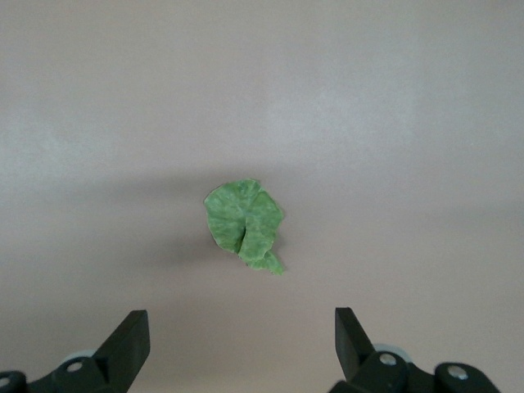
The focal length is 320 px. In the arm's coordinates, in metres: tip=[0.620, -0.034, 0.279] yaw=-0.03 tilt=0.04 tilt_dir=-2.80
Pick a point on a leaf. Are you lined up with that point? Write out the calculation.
Leaf: pixel (244, 216)
Spot straight below the gripper: (262, 213)
Error right in the picture ≈ -0.026 m
Error up in the picture ≈ -0.005 m
Picture right, in the arm's axes = (cos(yaw), sin(yaw)) = (cos(-0.03), sin(-0.03)) = (1.000, -0.030)
Picture up, in the arm's axes = (-sin(yaw), cos(yaw)) = (0.030, 1.000)
Move = error right × picture right + error up × picture up = -0.026 × (1.000, -0.030) + (-0.005) × (0.030, 1.000) = (-0.026, -0.004) m
New position = tip + move = (0.620, -0.034) + (-0.026, -0.004) = (0.594, -0.038) m
Length of the move = √((-0.026)² + (-0.004)²) = 0.026 m
Lined up (within 0.02 m)? 0.026 ≥ 0.02, so no
